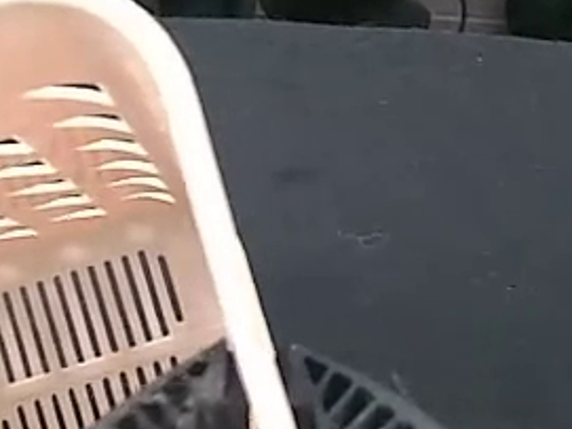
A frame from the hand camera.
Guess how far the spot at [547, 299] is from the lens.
0.282 metres.
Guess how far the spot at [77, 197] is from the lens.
0.209 metres.
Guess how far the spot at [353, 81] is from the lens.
0.344 metres.
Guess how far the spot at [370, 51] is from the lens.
0.351 metres.
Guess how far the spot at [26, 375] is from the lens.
0.235 metres.
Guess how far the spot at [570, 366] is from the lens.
0.266 metres.
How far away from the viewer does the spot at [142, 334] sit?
0.241 metres.
